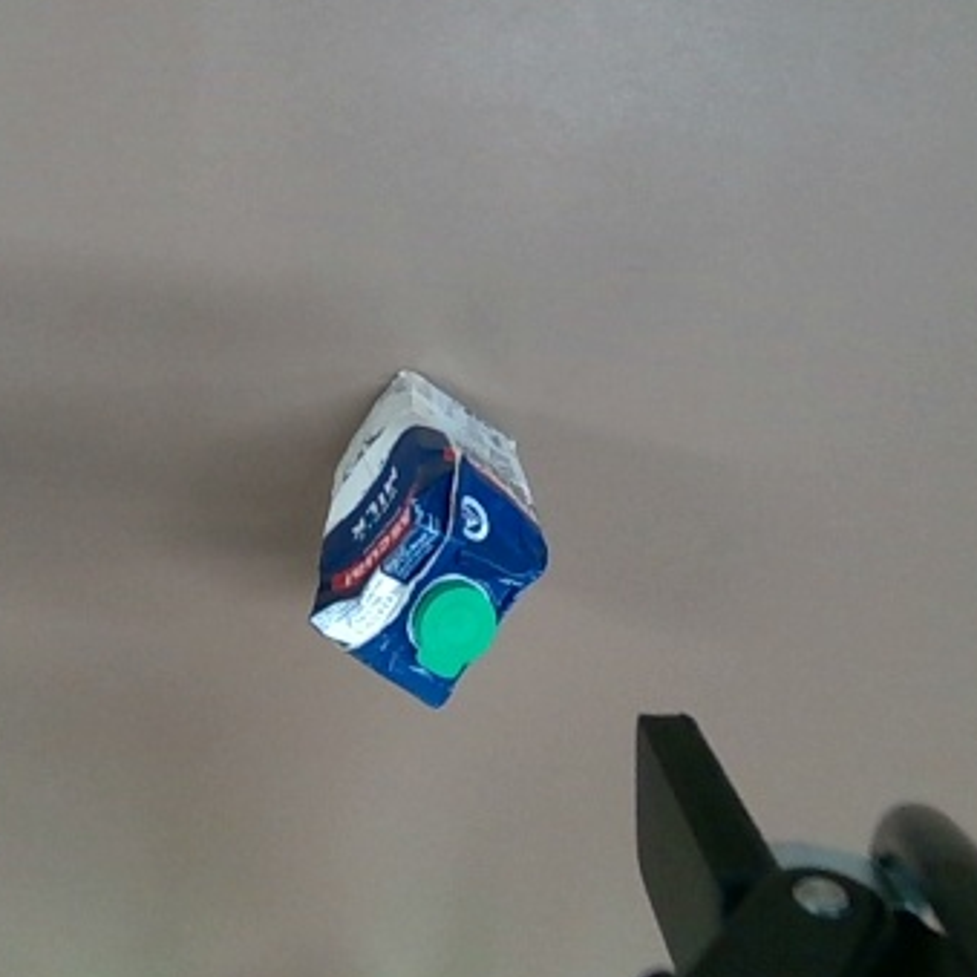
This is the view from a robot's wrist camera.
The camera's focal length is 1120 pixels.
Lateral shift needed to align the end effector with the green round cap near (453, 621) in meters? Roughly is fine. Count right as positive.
0.04
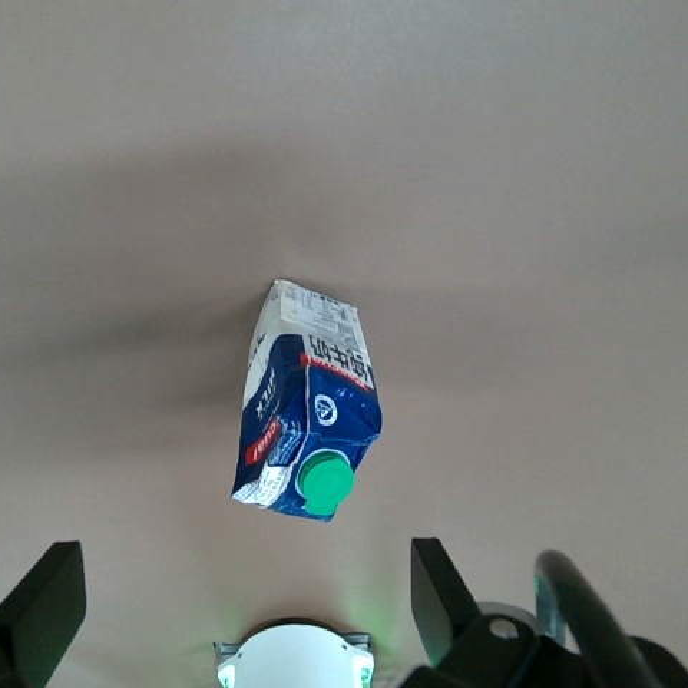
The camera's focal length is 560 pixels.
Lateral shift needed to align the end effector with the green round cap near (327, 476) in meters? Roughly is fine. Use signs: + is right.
0.04
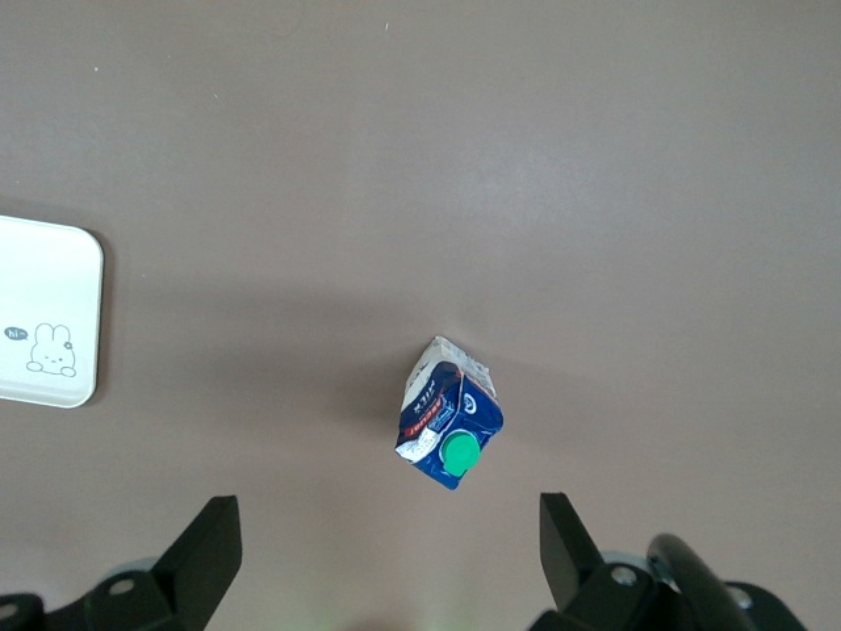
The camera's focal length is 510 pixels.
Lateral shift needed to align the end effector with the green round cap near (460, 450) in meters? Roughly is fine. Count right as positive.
0.04
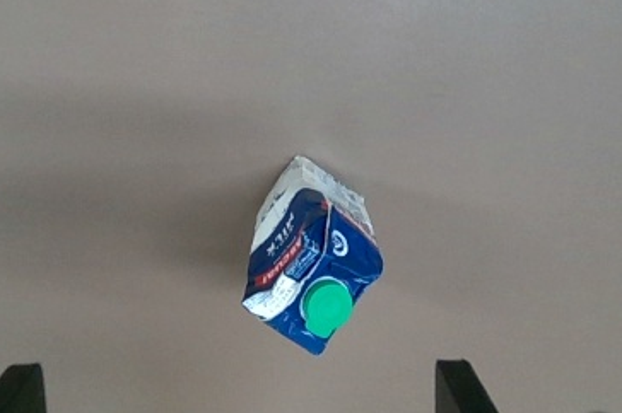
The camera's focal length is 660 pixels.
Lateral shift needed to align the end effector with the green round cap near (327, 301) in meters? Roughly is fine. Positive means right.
0.04
